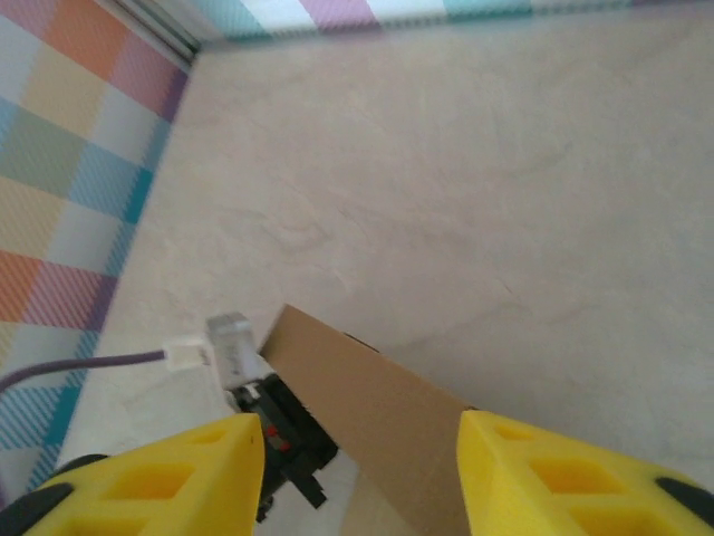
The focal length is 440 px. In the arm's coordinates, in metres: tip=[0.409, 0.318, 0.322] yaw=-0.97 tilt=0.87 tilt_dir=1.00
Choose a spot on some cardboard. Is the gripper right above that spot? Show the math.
Cardboard: at (391, 419)
Where the gripper would land: (439, 427)
Offset right in the image ≈ -0.022 m
Offset up in the image ≈ 0.003 m
Image right, in the arm's axes = (cos(yaw), sin(yaw)) = (cos(-0.97), sin(-0.97)) = (0.565, -0.825)
Image up, in the arm's axes = (-sin(yaw), cos(yaw)) = (0.825, 0.565)
Move = offset right × image right + offset up × image up = -0.022 × (0.565, -0.825) + 0.003 × (0.825, 0.565) = (-0.010, 0.020) m
Goal = tip + move = (0.409, 0.318) + (-0.010, 0.020) = (0.399, 0.338) m
Distance to move = √((-0.010)² + 0.020²) = 0.022 m
Lined up (within 0.02 m)? 0.022 ≥ 0.02, so no
